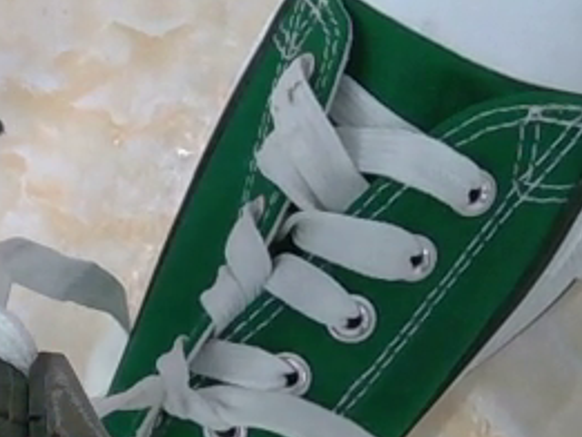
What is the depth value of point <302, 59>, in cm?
About 22.1 cm

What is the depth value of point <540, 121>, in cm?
About 20.5 cm

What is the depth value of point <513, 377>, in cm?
About 24.8 cm

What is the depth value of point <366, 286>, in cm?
About 20.5 cm

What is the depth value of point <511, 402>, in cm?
About 24.8 cm

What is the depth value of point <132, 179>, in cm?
About 29.1 cm

